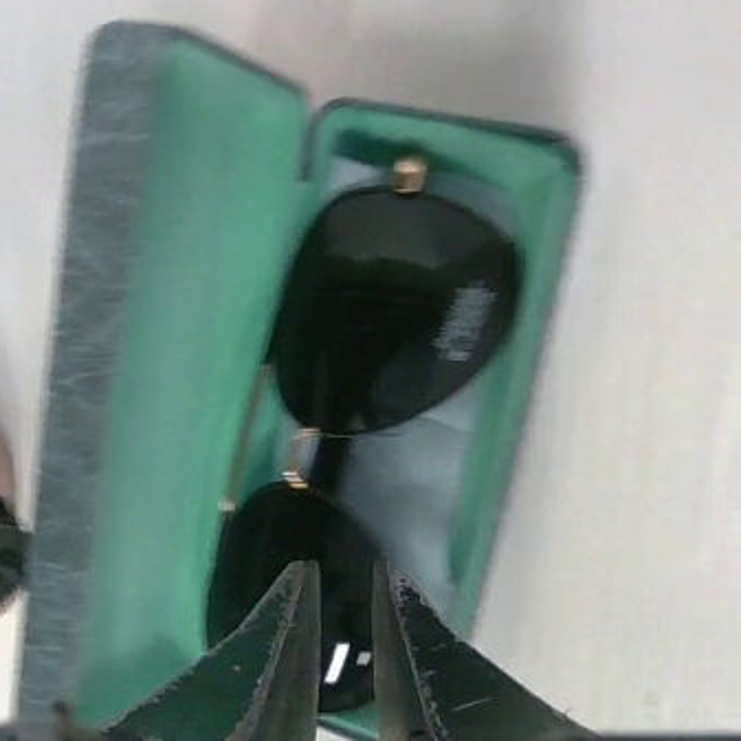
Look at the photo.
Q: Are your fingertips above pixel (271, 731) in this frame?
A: yes
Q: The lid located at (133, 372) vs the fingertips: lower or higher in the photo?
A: higher
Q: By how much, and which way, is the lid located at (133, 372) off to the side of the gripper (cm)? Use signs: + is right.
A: -4.1
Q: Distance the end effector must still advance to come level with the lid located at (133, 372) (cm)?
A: 4.2
